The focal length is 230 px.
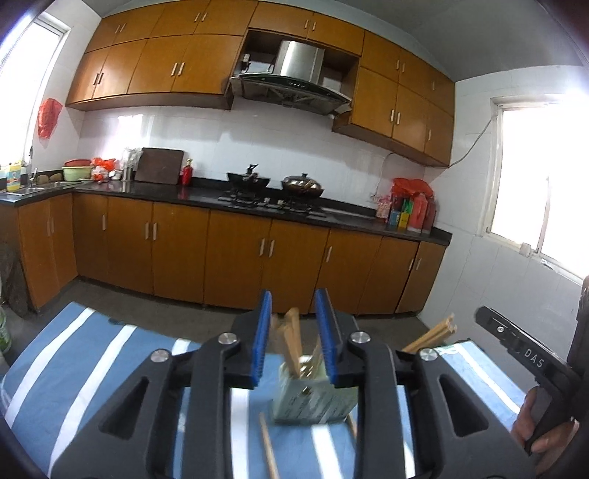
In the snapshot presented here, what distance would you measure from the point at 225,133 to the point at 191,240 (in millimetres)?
950

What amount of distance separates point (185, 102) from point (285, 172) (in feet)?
3.411

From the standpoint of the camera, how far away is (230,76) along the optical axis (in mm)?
1205

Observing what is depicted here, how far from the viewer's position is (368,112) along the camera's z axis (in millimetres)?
1446

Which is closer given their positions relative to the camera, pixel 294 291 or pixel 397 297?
pixel 294 291

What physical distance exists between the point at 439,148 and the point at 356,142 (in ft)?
2.612

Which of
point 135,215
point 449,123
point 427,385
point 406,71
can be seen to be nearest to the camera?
point 427,385

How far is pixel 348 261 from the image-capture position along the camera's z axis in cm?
153.9

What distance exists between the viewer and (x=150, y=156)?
1.524 metres

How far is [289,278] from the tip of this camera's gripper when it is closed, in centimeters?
138.5

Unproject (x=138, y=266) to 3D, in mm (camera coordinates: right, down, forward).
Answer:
(-1055, 179, 1278)

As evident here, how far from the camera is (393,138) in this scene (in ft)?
5.044

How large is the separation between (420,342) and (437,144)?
2.068 metres

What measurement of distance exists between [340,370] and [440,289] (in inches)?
83.49

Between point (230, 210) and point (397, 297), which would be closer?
point (230, 210)

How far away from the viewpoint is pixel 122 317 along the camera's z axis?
108.6 centimetres

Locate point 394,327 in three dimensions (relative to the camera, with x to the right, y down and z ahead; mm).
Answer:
(860, 735, 1688)

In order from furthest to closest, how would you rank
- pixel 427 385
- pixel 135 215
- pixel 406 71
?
1. pixel 406 71
2. pixel 135 215
3. pixel 427 385

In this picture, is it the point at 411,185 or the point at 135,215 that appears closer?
the point at 135,215

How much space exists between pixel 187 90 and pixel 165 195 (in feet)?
2.463

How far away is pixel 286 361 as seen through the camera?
207 mm

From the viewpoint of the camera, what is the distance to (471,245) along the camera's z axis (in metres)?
1.423

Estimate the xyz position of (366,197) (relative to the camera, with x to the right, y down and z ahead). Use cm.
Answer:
(67.9, -40.3, 202.1)

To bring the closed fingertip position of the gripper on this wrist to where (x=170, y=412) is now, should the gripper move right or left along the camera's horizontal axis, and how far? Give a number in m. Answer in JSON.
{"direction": "left", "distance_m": 0.040}

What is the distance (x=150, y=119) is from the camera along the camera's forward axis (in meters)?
1.479

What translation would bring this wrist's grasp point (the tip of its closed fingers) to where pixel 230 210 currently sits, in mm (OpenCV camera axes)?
(-373, -215, 1163)

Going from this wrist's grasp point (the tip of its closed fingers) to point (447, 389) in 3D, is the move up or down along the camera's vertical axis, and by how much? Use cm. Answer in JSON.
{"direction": "down", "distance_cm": 1.8}
